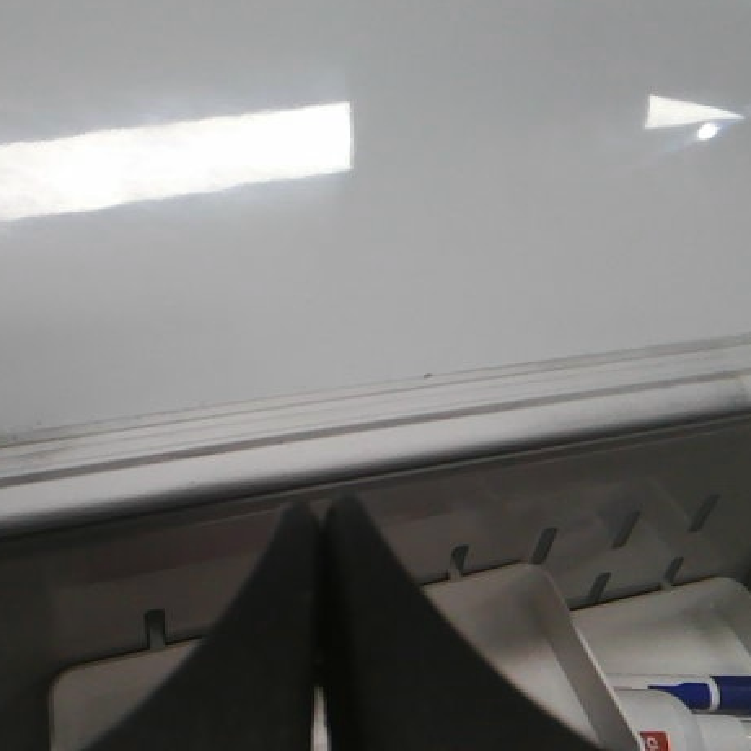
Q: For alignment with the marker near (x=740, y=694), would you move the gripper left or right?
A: The answer is right.
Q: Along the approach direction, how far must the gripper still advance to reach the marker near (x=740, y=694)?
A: Around 16.5 centimetres to go.
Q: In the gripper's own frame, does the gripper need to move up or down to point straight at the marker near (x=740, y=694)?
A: It's down in the gripper's frame.
